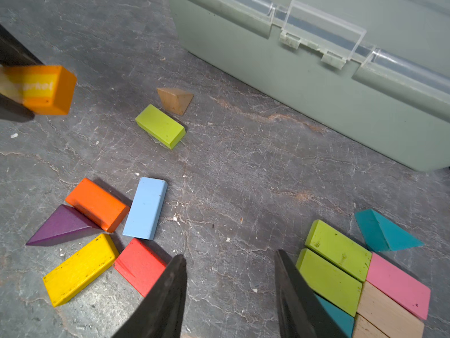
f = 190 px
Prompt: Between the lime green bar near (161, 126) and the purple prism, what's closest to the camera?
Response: the purple prism

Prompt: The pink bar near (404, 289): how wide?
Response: 1.2 inches

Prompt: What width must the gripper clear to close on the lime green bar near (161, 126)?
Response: 1.2 inches

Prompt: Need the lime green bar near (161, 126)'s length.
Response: 2.5 inches

